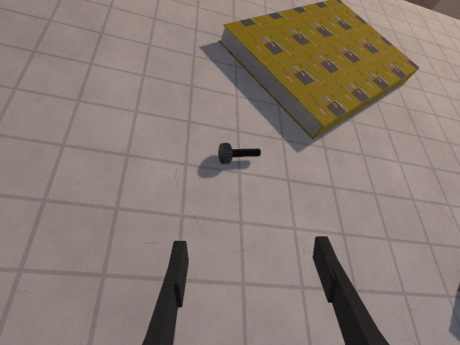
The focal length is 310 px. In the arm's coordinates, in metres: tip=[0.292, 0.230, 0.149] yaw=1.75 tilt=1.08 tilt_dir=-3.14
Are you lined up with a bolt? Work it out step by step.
Bolt: at (229, 153)
Spot straight below the gripper: (208, 288)
Offset right in the image ≈ 0.014 m
Offset up in the image ≈ 0.111 m
Image right, in the arm's axes = (cos(yaw), sin(yaw)) = (cos(1.75), sin(1.75)) = (-0.178, 0.984)
Image up, in the arm's axes = (-sin(yaw), cos(yaw)) = (-0.984, -0.178)
Move = offset right × image right + offset up × image up = 0.014 × (-0.178, 0.984) + 0.111 × (-0.984, -0.178) = (-0.112, -0.006) m
New position = tip + move = (0.292, 0.230) + (-0.112, -0.006) = (0.180, 0.224) m
Distance to move = √((-0.112)² + (-0.006)²) = 0.112 m
Lined up (within 0.02 m)? 0.112 ≥ 0.02, so no
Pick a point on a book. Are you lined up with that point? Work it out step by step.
Book: at (317, 61)
Spot straight below the gripper: (208, 288)
Offset right in the image ≈ 0.130 m
Offset up in the image ≈ 0.269 m
Image right, in the arm's axes = (cos(yaw), sin(yaw)) = (cos(1.75), sin(1.75)) = (-0.178, 0.984)
Image up, in the arm's axes = (-sin(yaw), cos(yaw)) = (-0.984, -0.178)
Move = offset right × image right + offset up × image up = 0.130 × (-0.178, 0.984) + 0.269 × (-0.984, -0.178) = (-0.288, 0.080) m
New position = tip + move = (0.292, 0.230) + (-0.288, 0.080) = (0.004, 0.310) m
Distance to move = √((-0.288)² + 0.080²) = 0.299 m
Lined up (within 0.02 m)? 0.299 ≥ 0.02, so no
